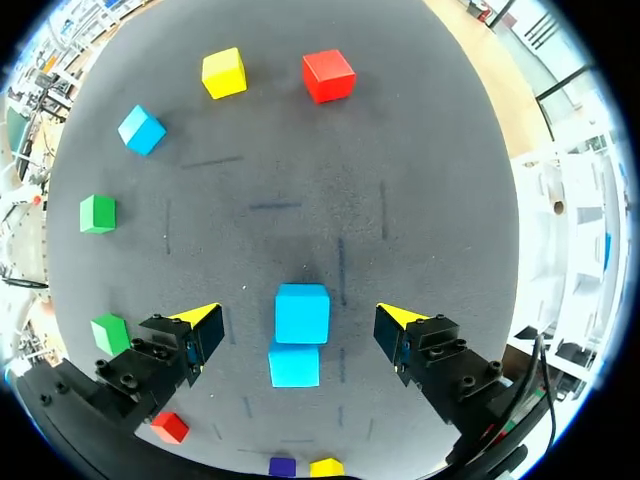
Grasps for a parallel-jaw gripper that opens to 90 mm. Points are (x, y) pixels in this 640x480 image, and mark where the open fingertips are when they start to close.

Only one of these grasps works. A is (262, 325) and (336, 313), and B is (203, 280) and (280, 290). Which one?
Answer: A

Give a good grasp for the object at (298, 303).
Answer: [[259, 325], [338, 335]]

